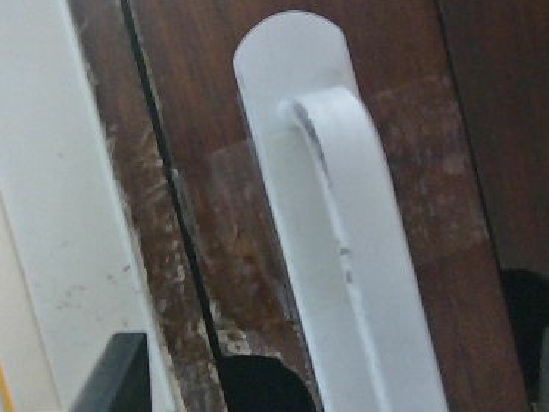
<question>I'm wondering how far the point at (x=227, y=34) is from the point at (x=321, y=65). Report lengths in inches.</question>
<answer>It comes to 1.0 inches.</answer>
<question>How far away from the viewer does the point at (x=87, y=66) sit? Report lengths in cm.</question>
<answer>The point at (x=87, y=66) sits about 16.8 centimeters away.</answer>
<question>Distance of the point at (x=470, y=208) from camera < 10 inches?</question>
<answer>Yes.</answer>
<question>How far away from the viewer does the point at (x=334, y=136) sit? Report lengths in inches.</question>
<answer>5.7 inches.</answer>
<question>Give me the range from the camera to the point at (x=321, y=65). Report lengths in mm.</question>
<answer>It's 171 millimeters away.</answer>
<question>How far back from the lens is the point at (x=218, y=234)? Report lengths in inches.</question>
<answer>The depth is 6.9 inches.</answer>
